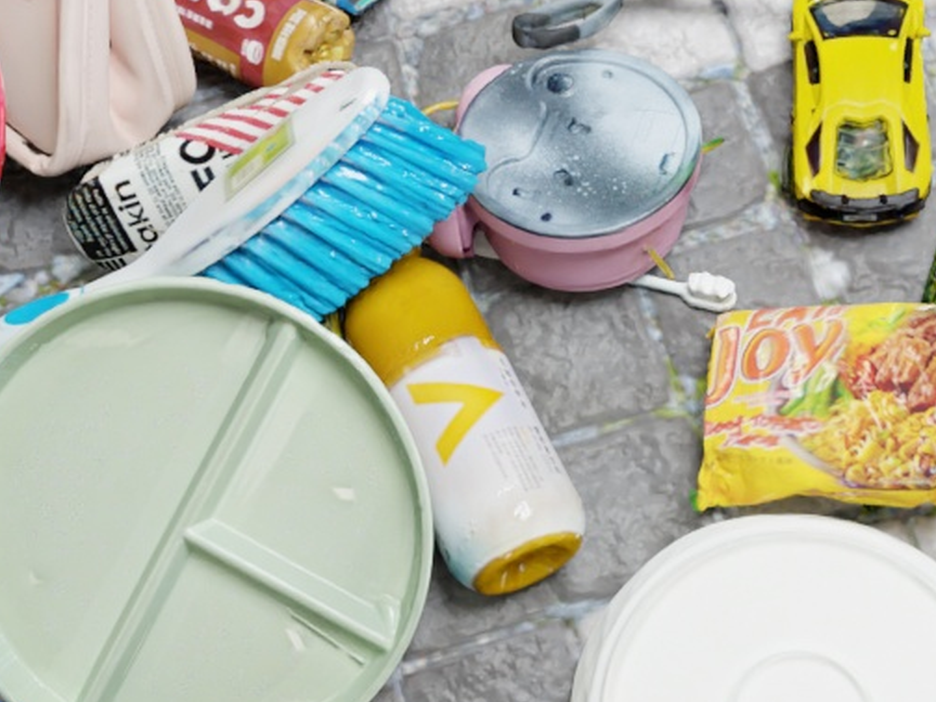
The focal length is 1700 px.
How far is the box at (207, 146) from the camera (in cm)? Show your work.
Edge pixels: (103, 269), (341, 61)
True size ≈ 15.4 cm
Size in pixels = √((341 − 103)² + (269 − 61)²) = 316 px
Depth = focal length × true size ÷ size in pixels = 1700 × 15.4 ÷ 316 = 82.8 cm
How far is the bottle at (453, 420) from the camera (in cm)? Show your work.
Edge pixels: (385, 273), (538, 582)
True size ≈ 16.3 cm
Size in pixels = √((538 − 385)² + (582 − 273)²) = 345 px
Depth = focal length × true size ÷ size in pixels = 1700 × 16.3 ÷ 345 = 80.3 cm
